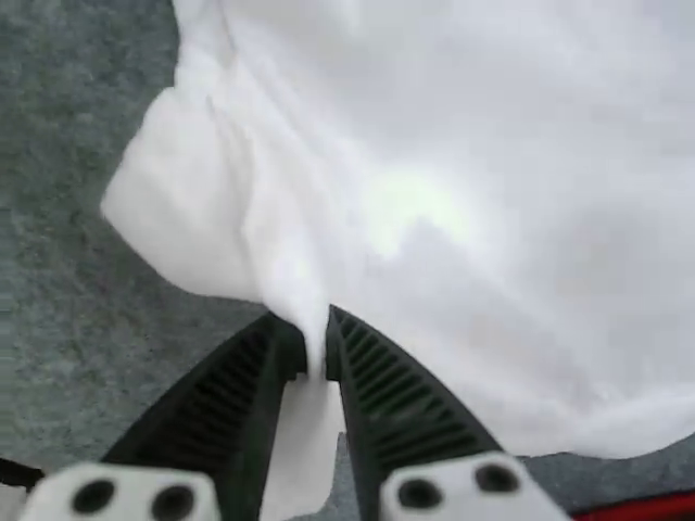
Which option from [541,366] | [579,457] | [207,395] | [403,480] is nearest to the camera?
[403,480]

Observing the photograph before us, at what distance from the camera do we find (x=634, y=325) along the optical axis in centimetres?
16.2

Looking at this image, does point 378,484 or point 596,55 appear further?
point 596,55

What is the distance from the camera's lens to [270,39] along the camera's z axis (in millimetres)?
127

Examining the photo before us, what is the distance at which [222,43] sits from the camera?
0.129 m

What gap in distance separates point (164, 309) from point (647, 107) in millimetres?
162

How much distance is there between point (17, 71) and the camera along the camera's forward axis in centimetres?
13.6

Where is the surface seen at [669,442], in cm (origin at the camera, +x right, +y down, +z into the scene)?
(11.7, 6.7, 17.5)

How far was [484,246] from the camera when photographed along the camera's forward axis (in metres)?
0.151

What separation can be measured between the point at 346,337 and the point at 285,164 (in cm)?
5.2

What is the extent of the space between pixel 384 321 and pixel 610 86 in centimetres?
9.2

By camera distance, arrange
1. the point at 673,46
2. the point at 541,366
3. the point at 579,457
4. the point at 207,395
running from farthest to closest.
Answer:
the point at 579,457 > the point at 541,366 > the point at 673,46 > the point at 207,395

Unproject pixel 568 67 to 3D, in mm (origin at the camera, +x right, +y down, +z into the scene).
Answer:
(61, -51, 134)

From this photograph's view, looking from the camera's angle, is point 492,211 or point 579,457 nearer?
point 492,211

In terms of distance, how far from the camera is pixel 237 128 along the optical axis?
0.442 ft

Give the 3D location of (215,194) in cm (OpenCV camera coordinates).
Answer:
(-3.5, -1.7, 13.7)

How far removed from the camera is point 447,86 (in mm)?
135

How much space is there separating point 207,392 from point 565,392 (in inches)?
4.87

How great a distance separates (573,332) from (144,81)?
0.152m

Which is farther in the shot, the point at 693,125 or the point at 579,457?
the point at 579,457

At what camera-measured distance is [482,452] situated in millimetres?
83

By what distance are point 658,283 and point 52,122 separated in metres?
0.190

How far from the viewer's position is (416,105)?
0.444 ft
